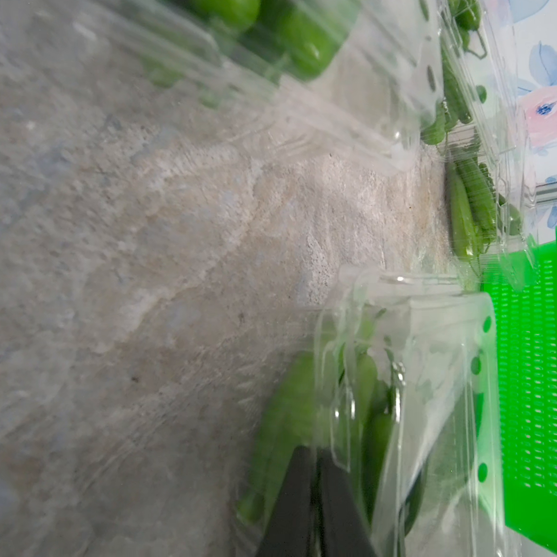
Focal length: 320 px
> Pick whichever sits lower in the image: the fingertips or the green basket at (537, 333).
In the image, the fingertips appear lower than the green basket at (537, 333).
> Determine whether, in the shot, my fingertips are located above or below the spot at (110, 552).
The fingertips appear above the spot at (110, 552) in the shot.
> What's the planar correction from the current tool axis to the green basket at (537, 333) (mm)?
It's 256 mm to the right and 133 mm down in the gripper's frame.
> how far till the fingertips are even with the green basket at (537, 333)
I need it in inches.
About 9.4 in along the axis.
